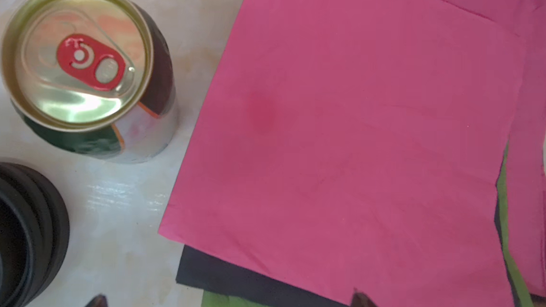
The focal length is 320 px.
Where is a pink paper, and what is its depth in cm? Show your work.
Pixel: (335, 189)
Opposite edges: (334, 299), (442, 1)
Apparent span = sqrt((442 - 334)**2 + (299 - 1)**2) = 317 px
True span ~ 19.4 cm
Depth = focal length * true span / apparent span = 320 * 19.4 / 317 = 19.6 cm
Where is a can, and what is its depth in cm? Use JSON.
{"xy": [85, 50], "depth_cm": 11.9}
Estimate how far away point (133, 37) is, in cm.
12.2
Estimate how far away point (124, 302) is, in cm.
21.5
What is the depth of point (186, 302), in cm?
22.0
